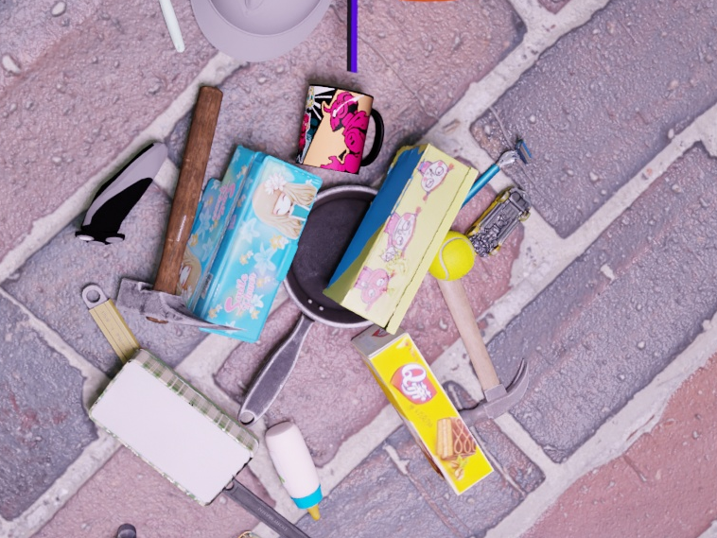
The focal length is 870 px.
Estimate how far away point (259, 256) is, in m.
1.05
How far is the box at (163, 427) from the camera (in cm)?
112.3
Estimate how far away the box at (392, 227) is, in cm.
106.6
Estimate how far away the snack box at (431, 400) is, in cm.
116.0
